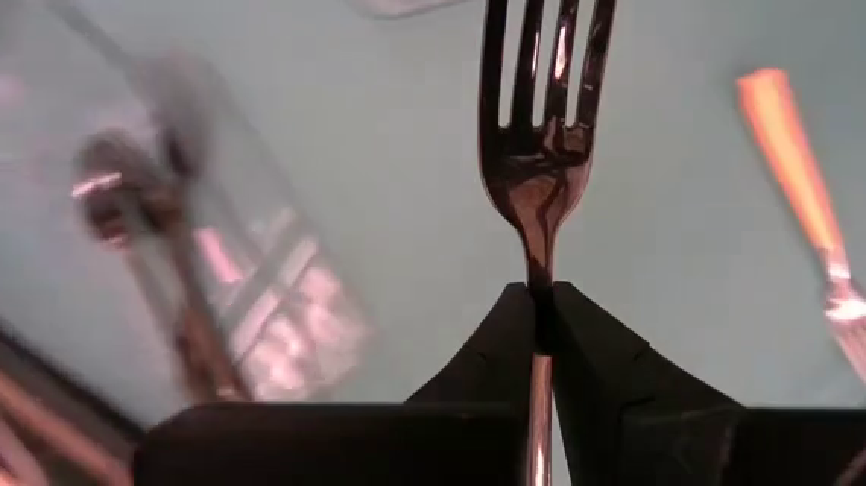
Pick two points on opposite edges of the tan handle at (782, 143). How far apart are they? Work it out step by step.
Real size: about 10.8 cm
Edge pixels: (757, 72), (819, 249)
Size in the image = sqrt((819 - 757)^2 + (249 - 72)^2) = 188 px
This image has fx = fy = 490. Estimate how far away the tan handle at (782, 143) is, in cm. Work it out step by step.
Distance from the camera = focal length * real size / size in the image = 490 * 10.8 / 188 = 28.1 cm
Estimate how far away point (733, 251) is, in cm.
29.4
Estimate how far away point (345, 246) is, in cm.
30.3
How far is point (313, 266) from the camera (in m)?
0.304
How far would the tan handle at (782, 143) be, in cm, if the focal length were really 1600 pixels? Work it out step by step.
Distance from the camera = focal length * real size / size in the image = 1600 * 10.8 / 188 = 91.9 cm
